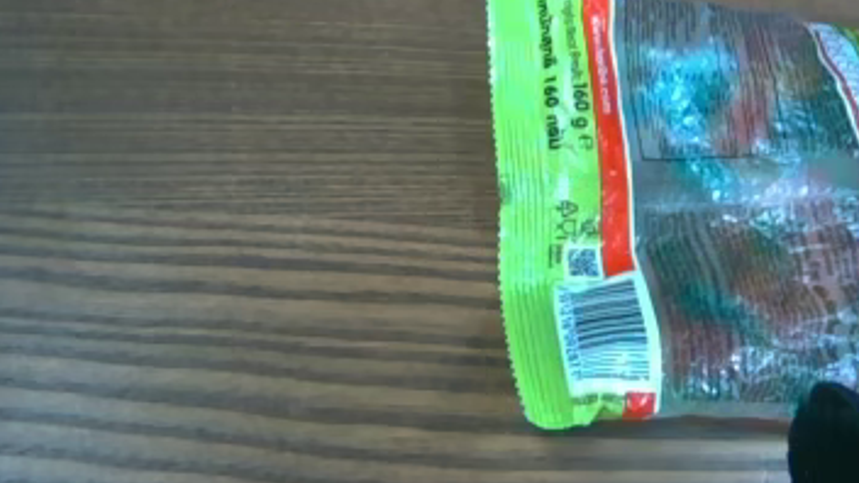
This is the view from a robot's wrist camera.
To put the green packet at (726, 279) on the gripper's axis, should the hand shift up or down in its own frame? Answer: down
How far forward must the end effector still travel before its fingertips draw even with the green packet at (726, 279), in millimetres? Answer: 98
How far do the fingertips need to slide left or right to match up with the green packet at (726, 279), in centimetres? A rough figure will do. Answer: right 9
